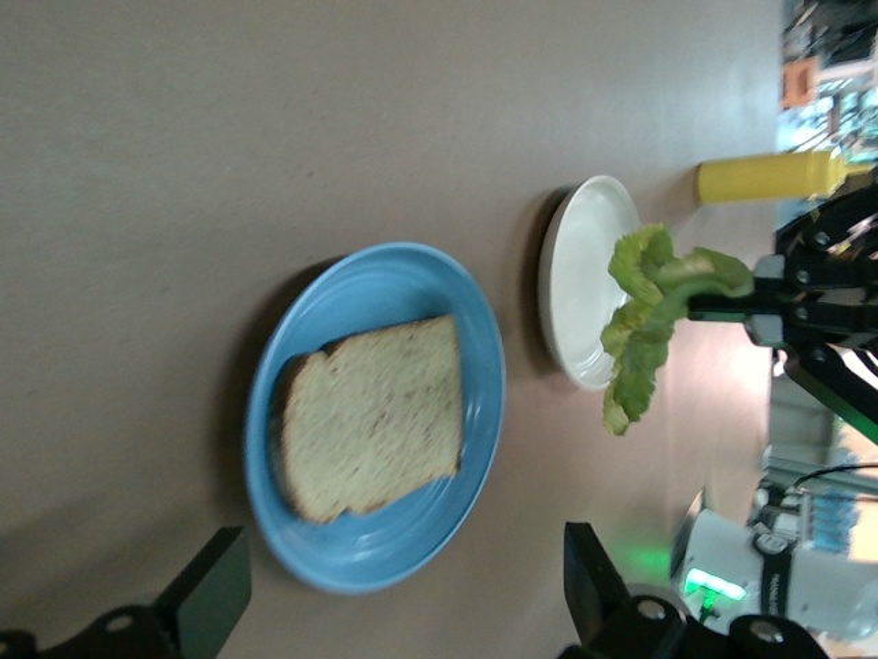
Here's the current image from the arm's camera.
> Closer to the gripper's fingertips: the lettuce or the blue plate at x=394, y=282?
The blue plate
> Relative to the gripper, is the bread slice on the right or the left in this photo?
Left
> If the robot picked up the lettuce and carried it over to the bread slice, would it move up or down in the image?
Down
